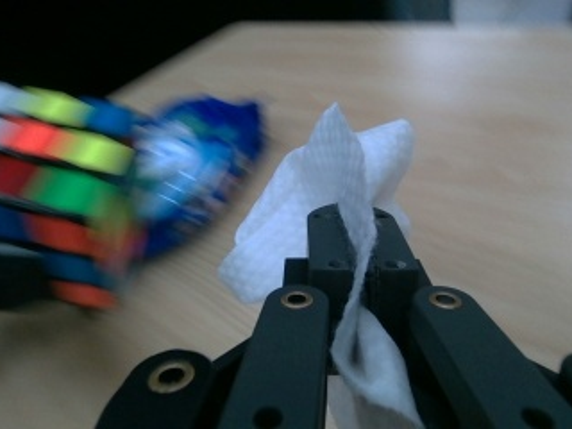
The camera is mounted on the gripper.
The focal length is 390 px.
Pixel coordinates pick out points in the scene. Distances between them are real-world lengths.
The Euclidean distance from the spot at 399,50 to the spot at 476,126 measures 18.0 cm.
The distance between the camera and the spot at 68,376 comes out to 22.8 cm.
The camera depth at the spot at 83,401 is 21.3 cm.
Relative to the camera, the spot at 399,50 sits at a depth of 42.8 cm.
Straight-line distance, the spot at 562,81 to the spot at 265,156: 25.6 cm.
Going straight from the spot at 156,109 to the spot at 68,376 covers 34.2 cm.
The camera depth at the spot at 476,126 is 29.2 cm.
